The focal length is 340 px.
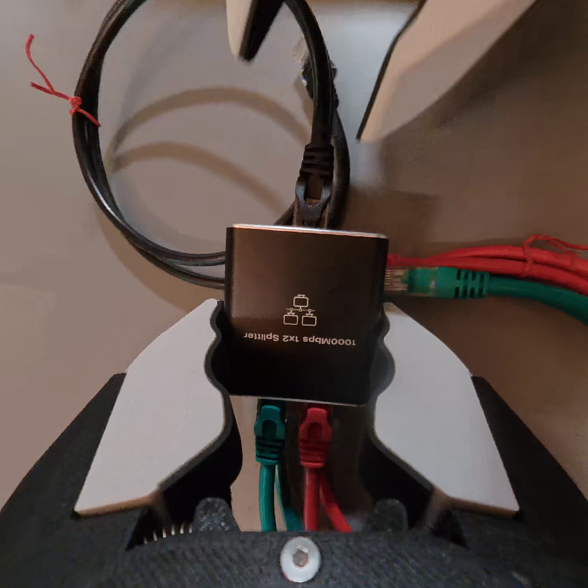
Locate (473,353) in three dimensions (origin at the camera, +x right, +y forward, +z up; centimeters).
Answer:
(7.6, 13.9, -2.7)

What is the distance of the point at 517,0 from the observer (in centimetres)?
8.1

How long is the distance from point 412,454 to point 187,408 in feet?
0.168

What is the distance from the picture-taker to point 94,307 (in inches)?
7.27

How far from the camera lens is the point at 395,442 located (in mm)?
68

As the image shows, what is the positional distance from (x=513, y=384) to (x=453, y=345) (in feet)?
0.092

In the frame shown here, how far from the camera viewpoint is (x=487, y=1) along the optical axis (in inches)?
3.22

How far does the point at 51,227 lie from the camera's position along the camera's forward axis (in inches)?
7.92

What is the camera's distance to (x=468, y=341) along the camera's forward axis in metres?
0.141

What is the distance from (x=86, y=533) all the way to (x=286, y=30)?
22.5cm

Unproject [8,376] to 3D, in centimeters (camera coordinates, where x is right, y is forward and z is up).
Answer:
(-15.5, 18.8, -4.7)

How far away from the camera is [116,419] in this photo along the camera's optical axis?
76mm

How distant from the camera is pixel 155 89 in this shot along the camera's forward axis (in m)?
0.204

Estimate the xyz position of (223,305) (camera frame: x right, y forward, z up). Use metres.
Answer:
(-0.025, 0.121, -0.006)

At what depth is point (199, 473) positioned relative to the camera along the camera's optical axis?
0.064 meters

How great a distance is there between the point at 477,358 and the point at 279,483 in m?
0.099
